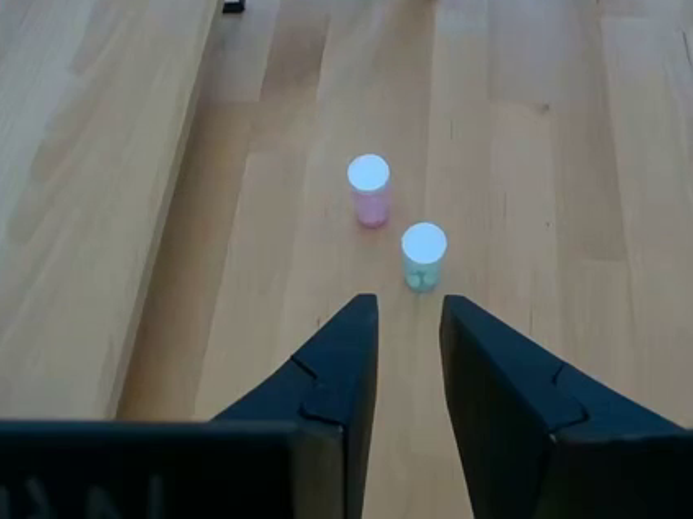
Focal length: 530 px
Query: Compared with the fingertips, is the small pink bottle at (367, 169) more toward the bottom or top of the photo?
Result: Top
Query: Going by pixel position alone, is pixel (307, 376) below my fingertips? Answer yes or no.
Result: Yes
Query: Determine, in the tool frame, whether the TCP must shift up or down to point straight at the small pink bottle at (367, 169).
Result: Down
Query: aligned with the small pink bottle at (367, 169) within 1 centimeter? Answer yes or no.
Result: No
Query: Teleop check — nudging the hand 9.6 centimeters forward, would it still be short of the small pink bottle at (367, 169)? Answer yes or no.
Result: Yes
